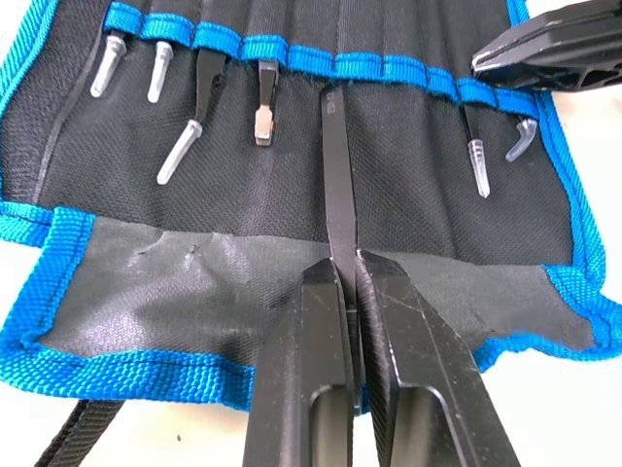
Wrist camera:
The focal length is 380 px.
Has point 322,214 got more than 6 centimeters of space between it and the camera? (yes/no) yes
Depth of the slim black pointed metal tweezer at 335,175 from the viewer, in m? 0.11 meters
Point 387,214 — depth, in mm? 128 millimeters
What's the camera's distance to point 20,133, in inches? 4 inches
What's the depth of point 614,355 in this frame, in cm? 13 centimeters
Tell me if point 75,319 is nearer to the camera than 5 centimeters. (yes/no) no
